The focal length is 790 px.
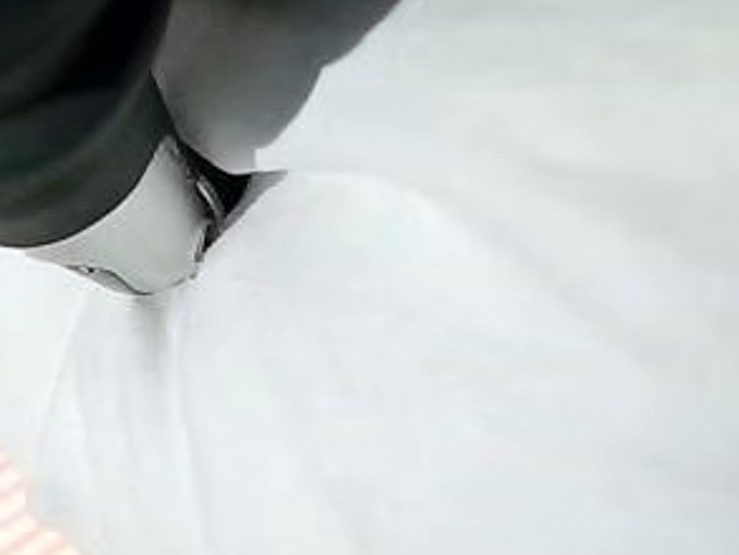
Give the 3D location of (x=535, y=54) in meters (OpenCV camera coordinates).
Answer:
(0.016, -0.021, 0.081)

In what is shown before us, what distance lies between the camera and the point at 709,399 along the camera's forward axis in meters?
0.078

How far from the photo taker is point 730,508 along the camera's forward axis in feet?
0.255

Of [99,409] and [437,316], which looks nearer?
[437,316]

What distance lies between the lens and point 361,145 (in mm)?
84

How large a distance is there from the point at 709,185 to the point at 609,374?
20mm

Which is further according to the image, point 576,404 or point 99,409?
point 99,409

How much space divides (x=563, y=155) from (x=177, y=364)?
52mm

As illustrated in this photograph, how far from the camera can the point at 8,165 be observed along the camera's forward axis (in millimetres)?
65

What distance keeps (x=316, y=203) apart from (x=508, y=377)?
2.7 centimetres

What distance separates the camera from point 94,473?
0.365ft

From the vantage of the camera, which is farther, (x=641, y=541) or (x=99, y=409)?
(x=99, y=409)

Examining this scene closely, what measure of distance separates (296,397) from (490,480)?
0.022m

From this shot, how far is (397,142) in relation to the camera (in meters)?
0.082

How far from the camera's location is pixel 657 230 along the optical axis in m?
0.081

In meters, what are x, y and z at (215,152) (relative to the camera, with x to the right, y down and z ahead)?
(-0.019, -0.015, 0.096)

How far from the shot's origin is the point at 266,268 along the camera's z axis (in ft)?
0.302

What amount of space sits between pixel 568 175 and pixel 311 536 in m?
0.047

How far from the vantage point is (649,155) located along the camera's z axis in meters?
0.081

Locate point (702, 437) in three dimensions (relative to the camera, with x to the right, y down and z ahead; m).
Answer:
(0.029, 0.015, 0.078)
